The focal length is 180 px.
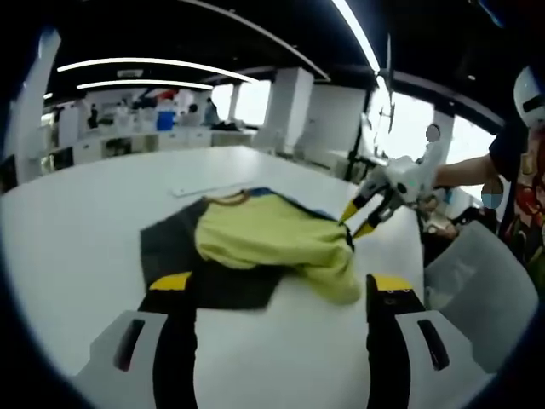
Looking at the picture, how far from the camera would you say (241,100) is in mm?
5240

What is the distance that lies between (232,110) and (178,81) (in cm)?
240.7

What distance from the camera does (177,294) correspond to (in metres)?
0.072

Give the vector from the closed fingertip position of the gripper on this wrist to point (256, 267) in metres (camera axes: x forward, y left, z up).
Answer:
(0.132, 0.031, -0.051)

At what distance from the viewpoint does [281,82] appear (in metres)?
4.075

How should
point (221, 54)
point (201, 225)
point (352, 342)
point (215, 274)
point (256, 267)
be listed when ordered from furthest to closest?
point (221, 54)
point (201, 225)
point (256, 267)
point (215, 274)
point (352, 342)

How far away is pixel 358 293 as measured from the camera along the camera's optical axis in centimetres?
23.4

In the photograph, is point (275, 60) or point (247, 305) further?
point (275, 60)

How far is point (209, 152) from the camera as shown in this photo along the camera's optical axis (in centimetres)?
92.0

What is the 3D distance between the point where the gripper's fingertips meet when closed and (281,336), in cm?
11.0

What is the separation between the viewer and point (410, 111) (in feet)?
10.339

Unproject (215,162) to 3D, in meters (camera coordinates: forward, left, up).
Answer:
(0.758, 0.285, 0.167)

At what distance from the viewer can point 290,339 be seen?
0.524ft

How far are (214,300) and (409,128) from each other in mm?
4825

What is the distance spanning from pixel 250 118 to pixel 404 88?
451.3cm

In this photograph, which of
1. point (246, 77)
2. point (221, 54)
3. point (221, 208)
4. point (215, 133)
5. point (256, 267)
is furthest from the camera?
point (246, 77)

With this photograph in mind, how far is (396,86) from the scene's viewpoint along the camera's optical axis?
122.19 inches

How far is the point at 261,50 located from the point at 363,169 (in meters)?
3.622

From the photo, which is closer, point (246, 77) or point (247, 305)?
point (247, 305)

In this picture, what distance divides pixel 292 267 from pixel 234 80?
662.3 centimetres

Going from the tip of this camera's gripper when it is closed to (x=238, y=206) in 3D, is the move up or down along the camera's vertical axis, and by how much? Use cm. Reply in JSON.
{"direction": "up", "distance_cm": 3.5}

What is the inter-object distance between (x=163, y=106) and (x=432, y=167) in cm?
686.5

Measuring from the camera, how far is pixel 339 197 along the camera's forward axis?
62.8cm

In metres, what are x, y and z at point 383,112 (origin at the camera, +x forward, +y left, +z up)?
(1.622, -1.178, 0.991)

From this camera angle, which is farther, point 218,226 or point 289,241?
point 218,226

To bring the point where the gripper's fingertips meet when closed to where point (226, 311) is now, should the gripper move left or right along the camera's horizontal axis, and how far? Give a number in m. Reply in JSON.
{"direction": "left", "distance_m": 0.061}

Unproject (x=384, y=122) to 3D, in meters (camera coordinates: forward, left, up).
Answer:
(1.734, -1.241, 0.915)
